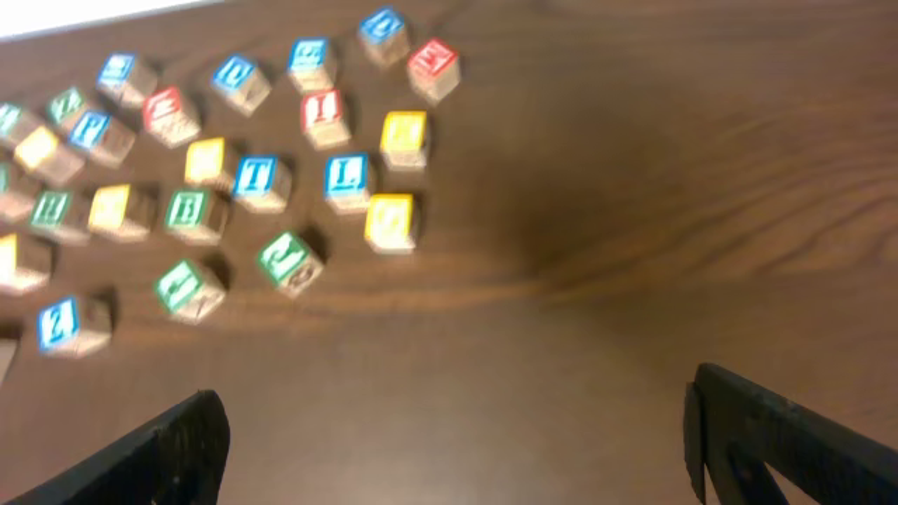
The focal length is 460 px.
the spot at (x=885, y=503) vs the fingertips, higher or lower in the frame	lower
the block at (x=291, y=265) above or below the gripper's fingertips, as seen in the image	above
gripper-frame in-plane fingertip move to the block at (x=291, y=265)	left by 107 millimeters, down by 69 millimeters
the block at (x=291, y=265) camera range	313 millimeters
